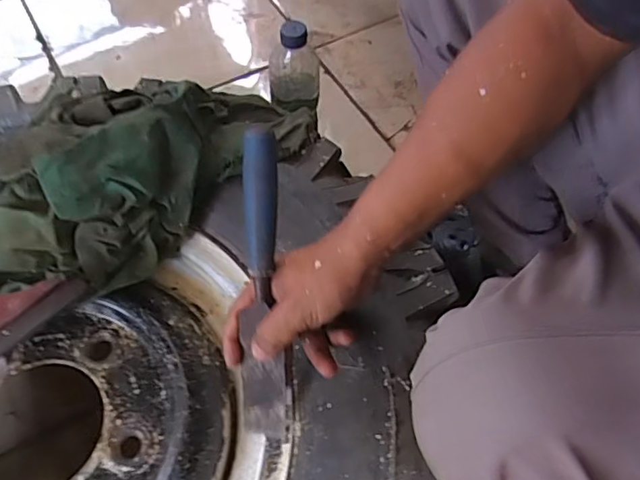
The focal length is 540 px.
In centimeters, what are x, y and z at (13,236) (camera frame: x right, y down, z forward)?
(-27.9, -0.3, 48.8)

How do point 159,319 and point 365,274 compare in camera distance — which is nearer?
point 365,274

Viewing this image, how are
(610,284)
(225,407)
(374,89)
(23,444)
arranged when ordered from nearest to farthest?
(610,284), (225,407), (23,444), (374,89)

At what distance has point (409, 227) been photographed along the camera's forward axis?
0.40 metres

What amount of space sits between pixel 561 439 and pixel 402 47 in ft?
2.68

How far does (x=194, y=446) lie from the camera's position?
0.46m

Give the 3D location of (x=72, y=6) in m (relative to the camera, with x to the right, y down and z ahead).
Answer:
(-0.484, -0.457, 1.048)

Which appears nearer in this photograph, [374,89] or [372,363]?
[372,363]

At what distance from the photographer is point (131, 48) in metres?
0.92

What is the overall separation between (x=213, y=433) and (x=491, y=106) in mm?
353

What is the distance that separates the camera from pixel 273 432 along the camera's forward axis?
0.46 m

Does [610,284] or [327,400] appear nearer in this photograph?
[610,284]

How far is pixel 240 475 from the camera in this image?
1.555 feet

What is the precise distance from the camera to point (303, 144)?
1.887ft

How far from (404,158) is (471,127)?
0.164ft

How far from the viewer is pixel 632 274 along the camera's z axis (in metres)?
0.33

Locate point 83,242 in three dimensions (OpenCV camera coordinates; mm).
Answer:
(-218, 2, 496)

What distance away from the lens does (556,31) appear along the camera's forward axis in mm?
343

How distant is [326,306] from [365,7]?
30.96 inches

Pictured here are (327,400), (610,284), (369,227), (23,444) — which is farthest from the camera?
(23,444)

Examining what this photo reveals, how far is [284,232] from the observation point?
1.682ft

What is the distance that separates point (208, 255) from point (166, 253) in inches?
1.69

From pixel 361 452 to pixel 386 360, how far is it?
0.253 ft
